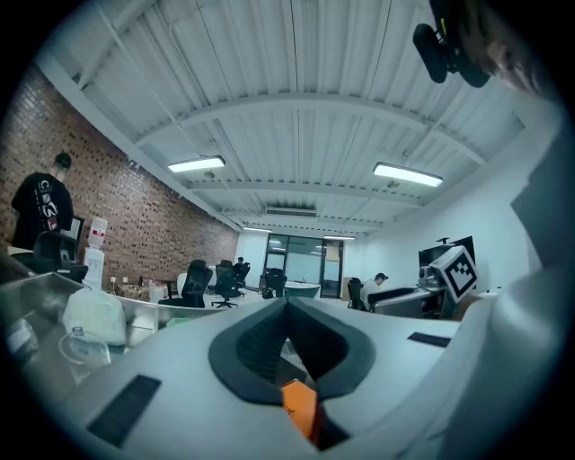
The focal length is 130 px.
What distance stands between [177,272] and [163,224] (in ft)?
5.346

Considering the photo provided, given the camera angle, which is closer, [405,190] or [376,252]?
[405,190]

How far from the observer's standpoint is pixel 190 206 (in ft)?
12.603

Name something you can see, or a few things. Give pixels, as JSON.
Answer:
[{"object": "orange box", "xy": [302, 406]}]

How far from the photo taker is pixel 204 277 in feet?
6.853

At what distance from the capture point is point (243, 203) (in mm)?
4656

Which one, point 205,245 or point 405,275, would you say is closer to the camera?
point 405,275

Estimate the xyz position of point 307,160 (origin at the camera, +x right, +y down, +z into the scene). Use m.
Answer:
(0.382, -1.393, 2.529)

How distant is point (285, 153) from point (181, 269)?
4538mm

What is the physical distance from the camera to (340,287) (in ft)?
15.288

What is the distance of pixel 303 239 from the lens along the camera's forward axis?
5043 millimetres

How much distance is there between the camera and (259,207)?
4830 mm

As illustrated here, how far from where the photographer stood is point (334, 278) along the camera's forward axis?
15.575ft

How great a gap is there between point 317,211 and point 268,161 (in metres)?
2.683

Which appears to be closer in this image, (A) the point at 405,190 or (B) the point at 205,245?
(A) the point at 405,190

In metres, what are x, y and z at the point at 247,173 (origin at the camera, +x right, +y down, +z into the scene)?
(-1.016, -1.375, 3.117)

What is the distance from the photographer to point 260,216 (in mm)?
4948

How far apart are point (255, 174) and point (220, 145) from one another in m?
1.081
